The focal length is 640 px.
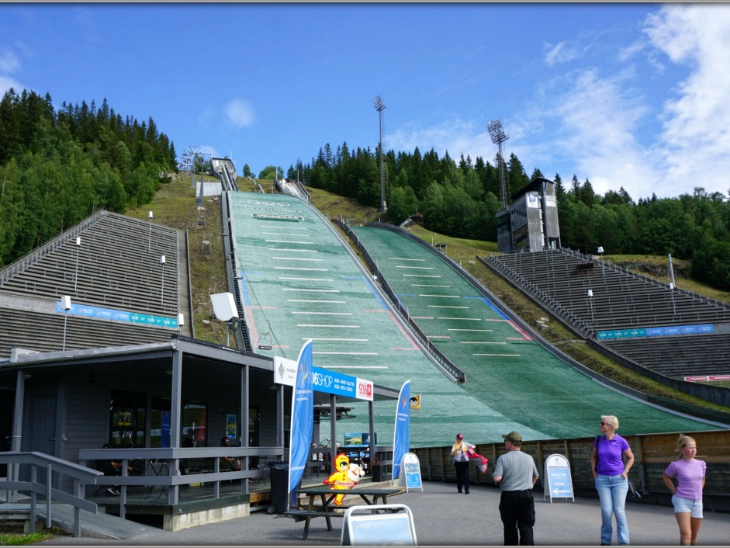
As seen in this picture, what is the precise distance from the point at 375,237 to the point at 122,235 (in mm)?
25277

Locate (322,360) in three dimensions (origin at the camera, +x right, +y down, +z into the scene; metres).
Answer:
(-2.10, 4.25, 31.32)

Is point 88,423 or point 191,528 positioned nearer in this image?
point 191,528

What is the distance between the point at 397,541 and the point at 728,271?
246ft

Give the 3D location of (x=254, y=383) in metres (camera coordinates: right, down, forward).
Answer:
(-2.66, 2.63, 15.38)

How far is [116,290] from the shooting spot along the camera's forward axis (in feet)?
119

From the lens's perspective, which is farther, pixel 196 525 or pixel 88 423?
pixel 88 423

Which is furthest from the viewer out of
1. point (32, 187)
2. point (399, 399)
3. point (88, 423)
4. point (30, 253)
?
point (32, 187)

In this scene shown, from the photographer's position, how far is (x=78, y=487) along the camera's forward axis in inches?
344

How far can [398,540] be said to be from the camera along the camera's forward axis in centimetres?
464

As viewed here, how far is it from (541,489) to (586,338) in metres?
27.2

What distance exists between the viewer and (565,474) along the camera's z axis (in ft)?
41.9

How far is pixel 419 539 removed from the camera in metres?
8.00

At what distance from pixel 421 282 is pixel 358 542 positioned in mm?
44508

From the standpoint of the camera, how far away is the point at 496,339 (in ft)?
129

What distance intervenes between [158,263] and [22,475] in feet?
106

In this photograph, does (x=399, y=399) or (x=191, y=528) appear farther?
(x=399, y=399)

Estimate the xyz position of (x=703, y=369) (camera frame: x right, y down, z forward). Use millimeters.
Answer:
(18666, 5247, 35438)

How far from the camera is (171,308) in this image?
3640cm

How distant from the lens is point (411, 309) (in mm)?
42758

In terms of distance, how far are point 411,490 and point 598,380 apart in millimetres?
22036

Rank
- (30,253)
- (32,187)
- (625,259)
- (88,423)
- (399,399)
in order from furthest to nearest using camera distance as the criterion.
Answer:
(625,259) → (32,187) → (30,253) → (399,399) → (88,423)

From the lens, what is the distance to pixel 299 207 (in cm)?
6855
